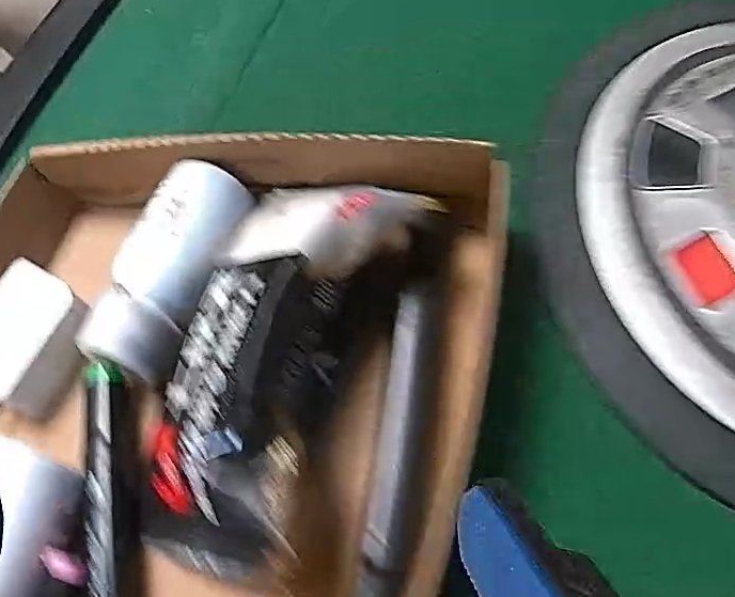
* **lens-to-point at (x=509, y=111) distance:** 9.5 in
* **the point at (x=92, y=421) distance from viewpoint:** 7.3 in
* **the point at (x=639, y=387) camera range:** 7.1 in
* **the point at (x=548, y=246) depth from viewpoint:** 8.3 in
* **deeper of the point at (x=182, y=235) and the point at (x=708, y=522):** the point at (x=182, y=235)
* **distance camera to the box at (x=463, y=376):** 7.1 in
